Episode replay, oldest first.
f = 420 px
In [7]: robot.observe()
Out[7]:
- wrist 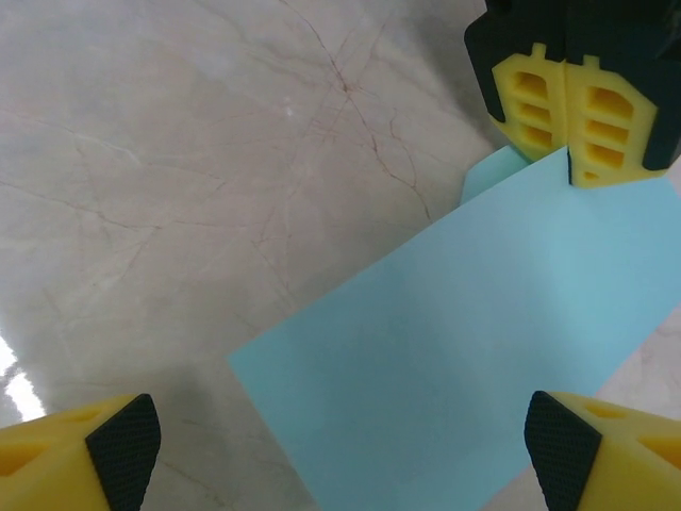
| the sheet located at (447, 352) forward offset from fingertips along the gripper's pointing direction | 2.9 cm |
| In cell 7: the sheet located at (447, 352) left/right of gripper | right |
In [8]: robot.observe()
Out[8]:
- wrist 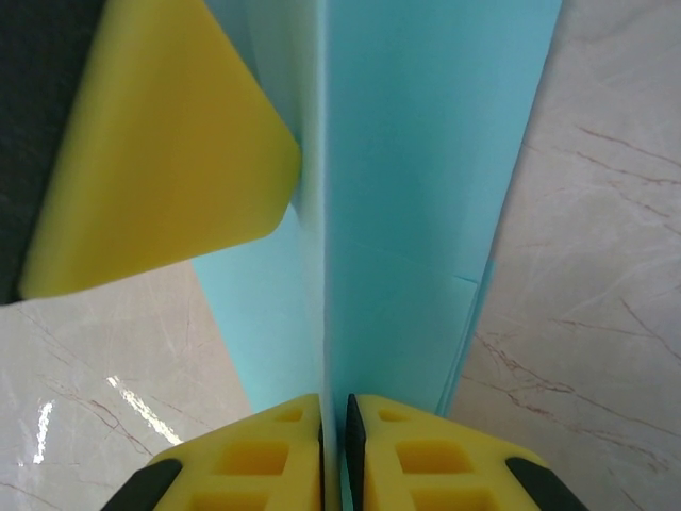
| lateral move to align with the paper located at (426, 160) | right by 1.7 cm |
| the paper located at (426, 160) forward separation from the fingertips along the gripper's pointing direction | 1.8 cm |
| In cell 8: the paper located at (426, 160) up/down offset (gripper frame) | up by 5.2 cm |
